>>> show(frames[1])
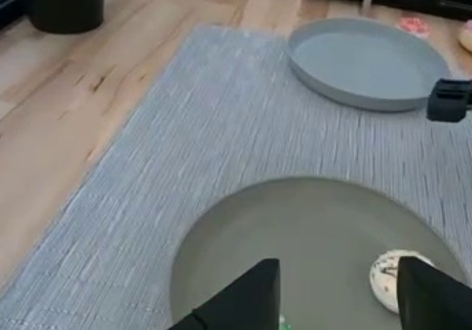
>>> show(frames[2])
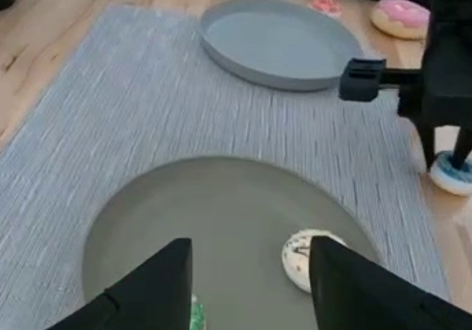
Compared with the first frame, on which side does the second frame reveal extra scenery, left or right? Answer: Right.
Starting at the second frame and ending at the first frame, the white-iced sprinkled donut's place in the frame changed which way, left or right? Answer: Right.
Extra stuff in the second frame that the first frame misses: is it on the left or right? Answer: Right.
